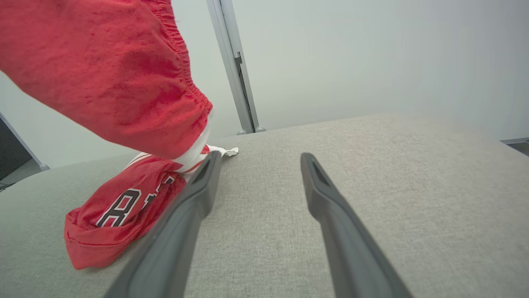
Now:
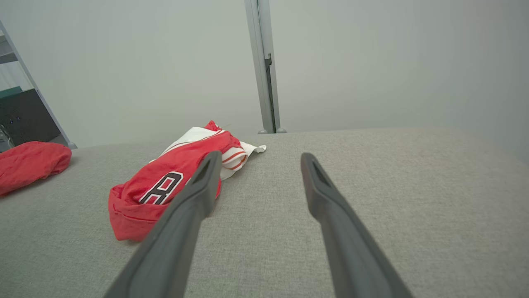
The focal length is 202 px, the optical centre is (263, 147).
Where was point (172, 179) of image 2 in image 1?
[129, 197]
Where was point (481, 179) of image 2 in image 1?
[453, 159]
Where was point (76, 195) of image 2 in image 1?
[38, 223]
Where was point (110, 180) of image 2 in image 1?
[74, 202]
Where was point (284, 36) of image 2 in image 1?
[251, 33]
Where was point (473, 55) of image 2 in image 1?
[438, 36]
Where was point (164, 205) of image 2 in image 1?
[122, 226]
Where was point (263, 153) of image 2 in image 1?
[235, 156]
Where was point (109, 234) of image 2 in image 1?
[70, 262]
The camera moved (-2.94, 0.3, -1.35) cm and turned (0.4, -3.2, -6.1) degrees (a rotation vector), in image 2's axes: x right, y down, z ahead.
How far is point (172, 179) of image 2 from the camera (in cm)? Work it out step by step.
Same point in image 1: (129, 197)
Lens distortion: small
Without the rotation = (129, 197) rotated by (-0.4, 3.2, 6.1) degrees = (140, 183)
Disparity in x = 140 - 172 = -32 px
Pixels from centre = 140 - 263 = -123 px
Depth = (focal length * move right - pixels from centre * move ahead) / disparity = (202 * (-2.94) - (-123) * (-1.35)) / (-32) = (-593.88 - 166.05) / (-32) = -759.93 / (-32) = 23.7 cm
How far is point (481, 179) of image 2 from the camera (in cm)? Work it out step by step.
Same point in image 1: (453, 159)
Lens distortion: too large to triangulate
Estimated depth ~ 24.6 cm
